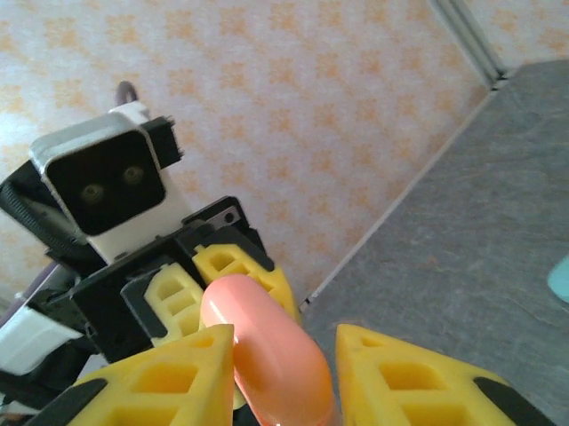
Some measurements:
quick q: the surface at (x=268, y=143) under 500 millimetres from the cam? nope
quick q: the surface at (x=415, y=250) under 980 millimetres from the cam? yep
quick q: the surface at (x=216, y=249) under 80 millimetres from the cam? nope
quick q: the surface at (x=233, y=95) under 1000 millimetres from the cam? yep
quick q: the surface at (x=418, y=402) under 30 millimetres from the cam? nope
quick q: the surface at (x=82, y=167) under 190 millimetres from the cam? yep
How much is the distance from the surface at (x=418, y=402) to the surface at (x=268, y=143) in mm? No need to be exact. 668 millimetres
